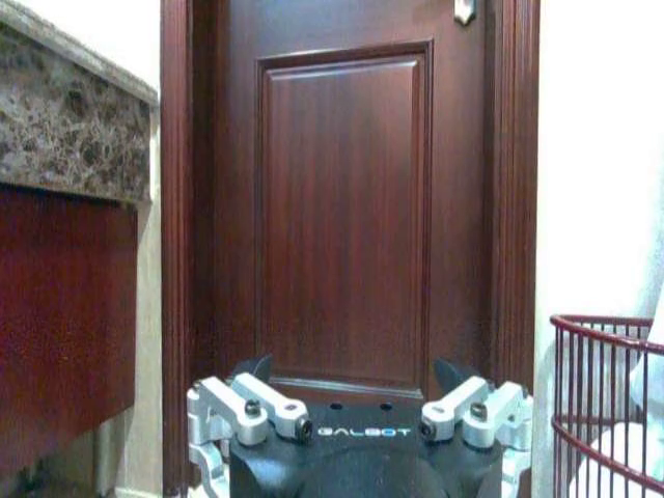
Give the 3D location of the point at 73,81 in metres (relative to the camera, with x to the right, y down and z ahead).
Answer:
(-0.480, -0.238, 0.609)

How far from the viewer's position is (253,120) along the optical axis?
0.857 meters

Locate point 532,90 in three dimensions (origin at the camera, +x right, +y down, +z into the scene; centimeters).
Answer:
(36.3, -22.7, 61.4)

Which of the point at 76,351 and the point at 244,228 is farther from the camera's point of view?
the point at 244,228

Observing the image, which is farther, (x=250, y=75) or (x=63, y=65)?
(x=250, y=75)

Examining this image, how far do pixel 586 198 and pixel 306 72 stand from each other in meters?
0.632

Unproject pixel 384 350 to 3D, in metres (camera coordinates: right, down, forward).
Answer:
(0.116, 0.171, 0.806)

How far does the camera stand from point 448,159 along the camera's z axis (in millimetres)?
762

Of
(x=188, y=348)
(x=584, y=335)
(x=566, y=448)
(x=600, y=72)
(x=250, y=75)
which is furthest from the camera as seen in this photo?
(x=250, y=75)

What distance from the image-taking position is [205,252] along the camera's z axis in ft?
2.786

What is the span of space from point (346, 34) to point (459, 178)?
14.69 inches

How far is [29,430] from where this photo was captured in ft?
1.917

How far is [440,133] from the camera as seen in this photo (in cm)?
76.5

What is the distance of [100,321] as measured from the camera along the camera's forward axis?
0.718 metres

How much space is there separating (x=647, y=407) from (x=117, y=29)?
118.8cm

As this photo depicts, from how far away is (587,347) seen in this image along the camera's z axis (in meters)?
0.579

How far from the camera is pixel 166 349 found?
2.612 ft

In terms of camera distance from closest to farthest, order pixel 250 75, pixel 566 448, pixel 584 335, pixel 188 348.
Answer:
pixel 584 335
pixel 566 448
pixel 188 348
pixel 250 75

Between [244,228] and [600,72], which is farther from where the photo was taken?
[244,228]

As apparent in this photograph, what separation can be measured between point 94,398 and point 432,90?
89.5 centimetres

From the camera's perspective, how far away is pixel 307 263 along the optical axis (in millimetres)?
839

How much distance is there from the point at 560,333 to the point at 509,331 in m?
0.081

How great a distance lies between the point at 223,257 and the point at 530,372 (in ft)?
2.369
